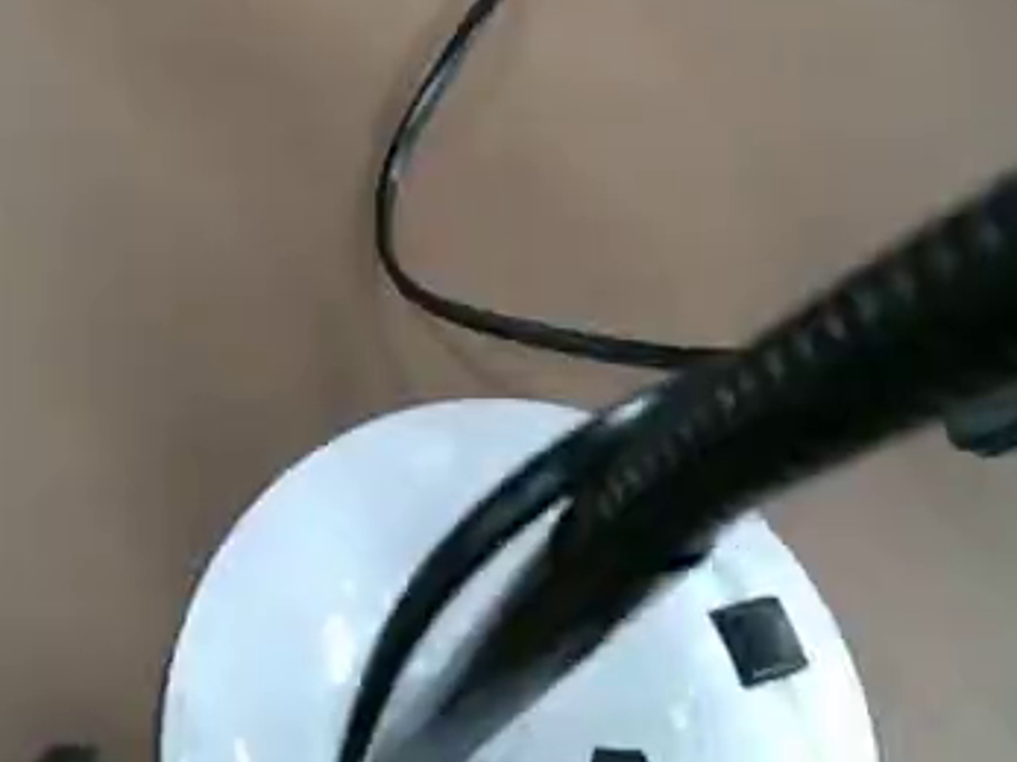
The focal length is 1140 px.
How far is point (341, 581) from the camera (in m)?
0.22
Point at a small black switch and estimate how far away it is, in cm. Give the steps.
Position in the image: (754, 643)
Edges: (741, 600), (778, 677)
Apparent size = sqrt((778 - 741)^2 + (677 - 600)^2) = 85 px
Real size: about 1.7 cm
Depth = focal length * real size / apparent size = 1140 * 1.7 / 85 = 22.8 cm
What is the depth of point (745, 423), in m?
0.07
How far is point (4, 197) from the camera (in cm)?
25.2
